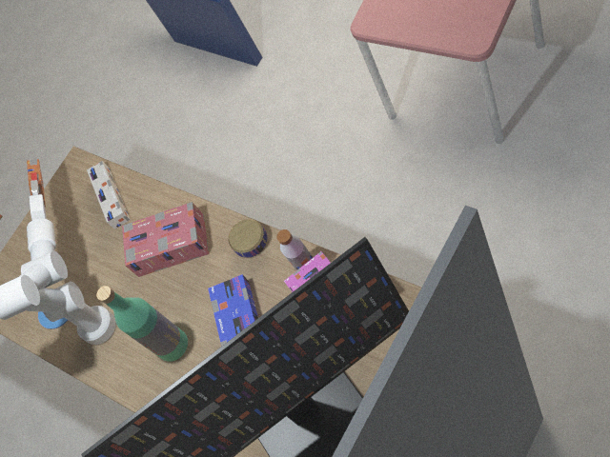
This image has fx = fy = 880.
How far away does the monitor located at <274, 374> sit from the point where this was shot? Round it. 152cm
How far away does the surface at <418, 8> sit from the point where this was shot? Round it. 254cm
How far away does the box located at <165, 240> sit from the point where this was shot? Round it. 199cm
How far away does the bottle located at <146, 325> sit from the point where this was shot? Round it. 177cm
